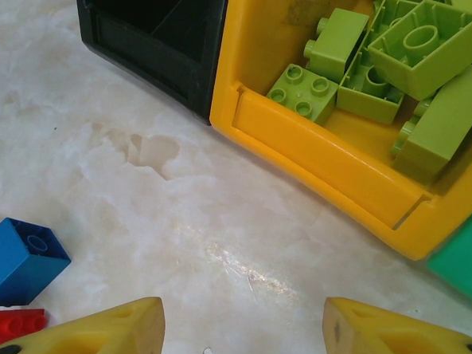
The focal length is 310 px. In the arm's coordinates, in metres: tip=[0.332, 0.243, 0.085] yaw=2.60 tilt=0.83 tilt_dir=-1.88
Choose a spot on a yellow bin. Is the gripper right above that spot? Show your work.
Yellow bin: pixel (321, 151)
Spot straight below the gripper: (277, 311)
Offset right in the image ≈ 0.028 m
Offset up in the image ≈ 0.066 m
Image right, in the arm's axes = (cos(yaw), sin(yaw)) = (cos(2.60), sin(2.60)) = (-0.857, 0.516)
Image up, in the arm's axes = (-sin(yaw), cos(yaw)) = (-0.516, -0.857)
Move = offset right · image right + offset up · image up = 0.028 · (-0.857, 0.516) + 0.066 · (-0.516, -0.857) = (-0.058, -0.042) m
Goal = tip + move = (0.332, 0.243) + (-0.058, -0.042) = (0.274, 0.201) m
Length of the move = √((-0.058)² + (-0.042)²) = 0.072 m
Lined up (within 0.02 m)? 0.072 ≥ 0.02, so no
